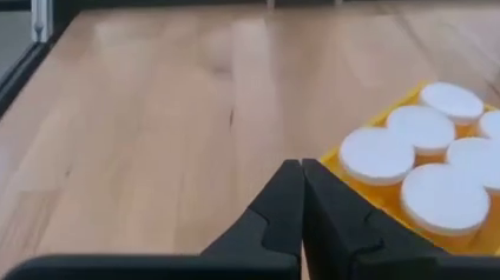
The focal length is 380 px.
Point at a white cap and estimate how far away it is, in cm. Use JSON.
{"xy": [375, 154], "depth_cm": 24.4}
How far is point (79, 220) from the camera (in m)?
0.287
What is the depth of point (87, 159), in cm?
33.9
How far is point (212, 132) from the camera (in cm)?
36.8
